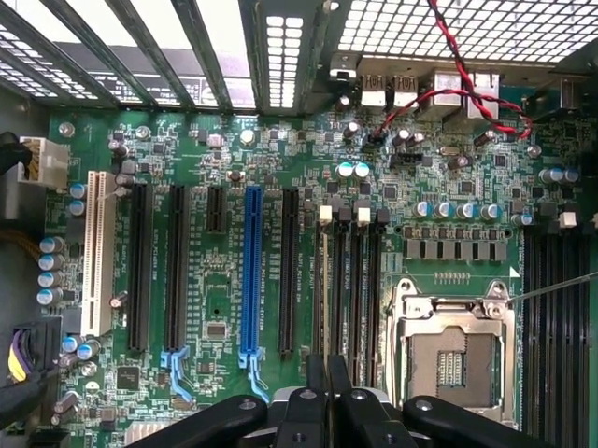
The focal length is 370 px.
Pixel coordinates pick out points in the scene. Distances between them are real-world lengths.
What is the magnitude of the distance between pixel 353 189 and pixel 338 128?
3.7 centimetres

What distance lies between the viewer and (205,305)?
0.678 ft

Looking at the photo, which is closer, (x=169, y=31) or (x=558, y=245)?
(x=169, y=31)

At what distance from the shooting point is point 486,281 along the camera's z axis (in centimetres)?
21.6

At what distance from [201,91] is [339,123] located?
0.08 m

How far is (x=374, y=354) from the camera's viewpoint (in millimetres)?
209

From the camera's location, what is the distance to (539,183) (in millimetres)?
220

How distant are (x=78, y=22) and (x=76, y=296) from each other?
0.464 ft

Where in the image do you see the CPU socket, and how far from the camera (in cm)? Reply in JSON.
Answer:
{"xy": [453, 344], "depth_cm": 21.2}

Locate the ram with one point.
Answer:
[325, 299]

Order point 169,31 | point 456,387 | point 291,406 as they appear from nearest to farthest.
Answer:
point 291,406
point 169,31
point 456,387

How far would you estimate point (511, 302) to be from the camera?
0.21m

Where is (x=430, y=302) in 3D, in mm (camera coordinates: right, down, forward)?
(76, 43, 211)

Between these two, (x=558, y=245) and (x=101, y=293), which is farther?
(x=558, y=245)

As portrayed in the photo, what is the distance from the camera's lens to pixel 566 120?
223 millimetres

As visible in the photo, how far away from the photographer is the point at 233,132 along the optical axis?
0.690 ft

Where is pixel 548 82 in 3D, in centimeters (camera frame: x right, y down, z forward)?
(13.8, -8.0, 20.0)

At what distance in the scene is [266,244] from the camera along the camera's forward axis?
8.26 inches

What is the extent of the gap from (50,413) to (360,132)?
0.755 feet
